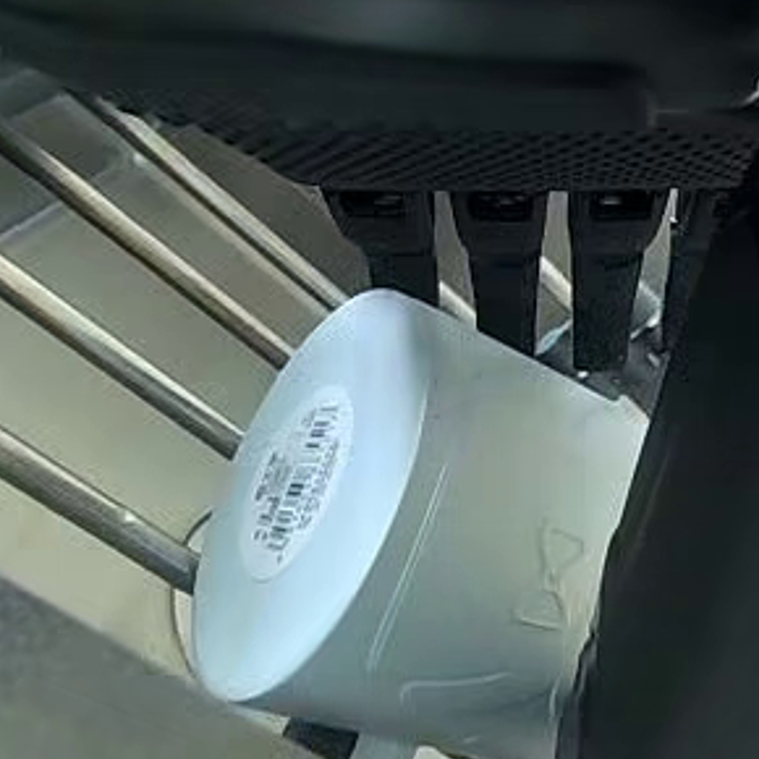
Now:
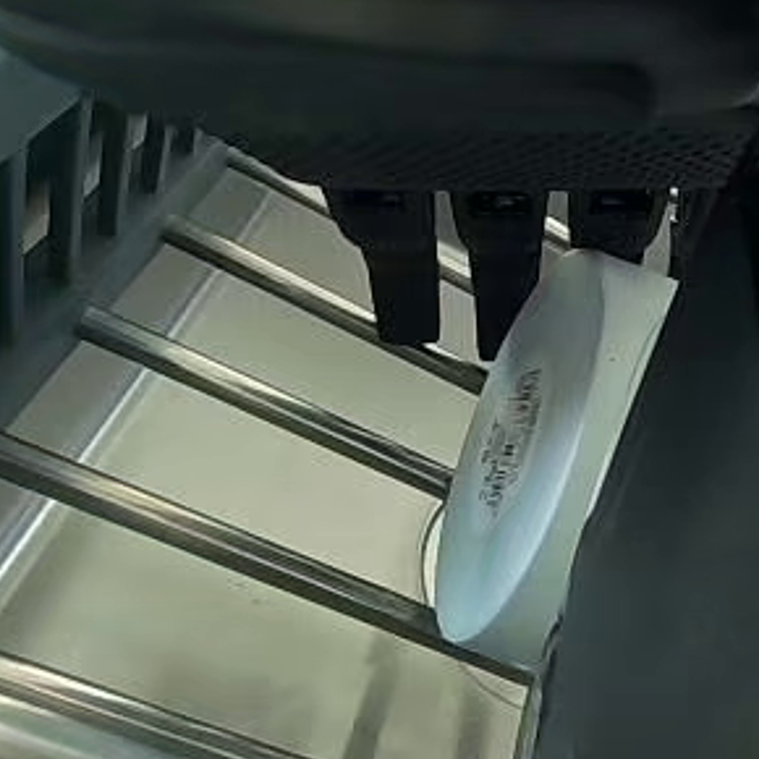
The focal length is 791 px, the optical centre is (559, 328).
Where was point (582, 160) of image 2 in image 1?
on the gripper
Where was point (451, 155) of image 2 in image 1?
on the gripper
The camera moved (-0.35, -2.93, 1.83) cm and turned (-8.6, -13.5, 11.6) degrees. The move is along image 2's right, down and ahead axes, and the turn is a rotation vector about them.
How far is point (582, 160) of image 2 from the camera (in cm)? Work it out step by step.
In image 1: it moves with the camera, so can't triangulate
Depth ≈ 7.9 cm
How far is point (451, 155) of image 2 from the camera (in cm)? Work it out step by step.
In image 1: it moves with the camera, so can't triangulate
Depth ≈ 8.1 cm
